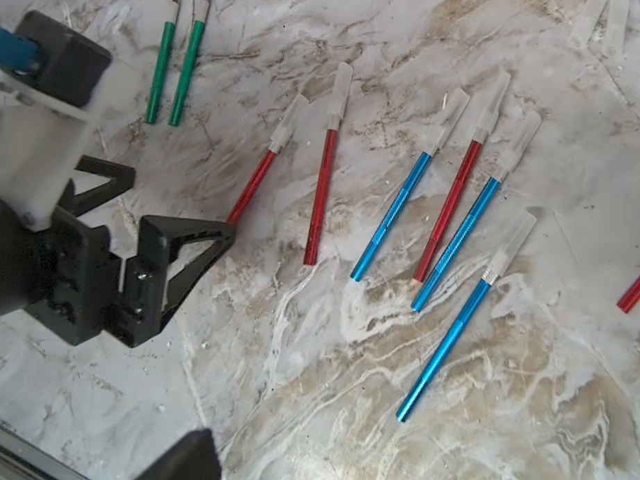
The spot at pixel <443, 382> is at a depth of 28.5 centimetres.
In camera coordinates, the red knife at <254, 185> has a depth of 38.3 centimetres.
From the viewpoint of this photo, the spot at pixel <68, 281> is 28.8 centimetres away.
